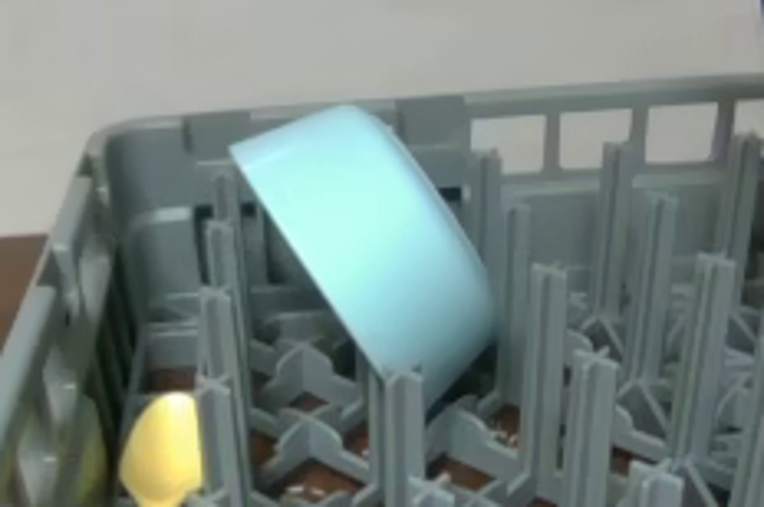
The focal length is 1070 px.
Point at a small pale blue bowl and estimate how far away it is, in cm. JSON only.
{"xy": [350, 199], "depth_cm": 34.8}
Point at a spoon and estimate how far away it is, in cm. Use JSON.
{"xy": [159, 462], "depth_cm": 36.7}
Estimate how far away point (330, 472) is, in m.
0.395
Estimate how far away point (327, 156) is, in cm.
36.2
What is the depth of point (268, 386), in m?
0.433
